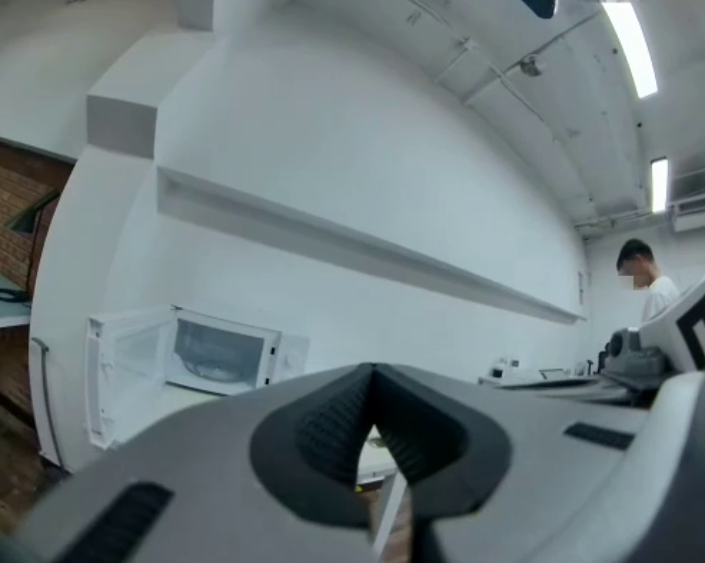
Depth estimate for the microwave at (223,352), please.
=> 73.1 cm
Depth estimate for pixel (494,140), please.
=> 159.1 cm
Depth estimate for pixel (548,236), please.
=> 195.1 cm
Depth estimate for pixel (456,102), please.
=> 139.7 cm
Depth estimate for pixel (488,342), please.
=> 154.4 cm
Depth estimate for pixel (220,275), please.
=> 86.7 cm
